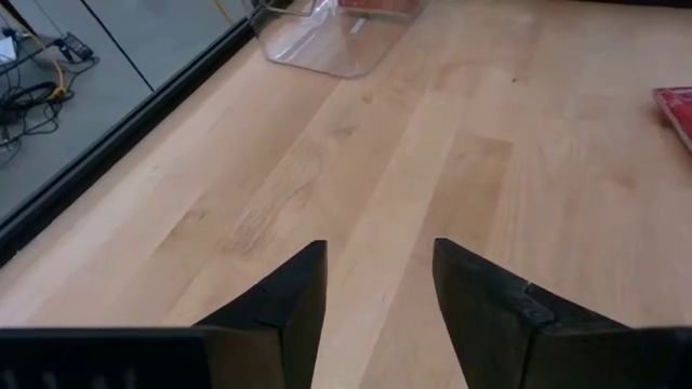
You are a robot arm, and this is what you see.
So how far away from us is pixel (134, 71) in this picture? In inches, please. Leave out the unit. -> 83.1
Estimate the true distance between pixel (313, 339) and pixel (63, 47). In inches, please. Leave out the unit. -> 118.0
Determine whether pixel (241, 53) is located at a distance greater than 8 inches from the camera. Yes or no? -> yes
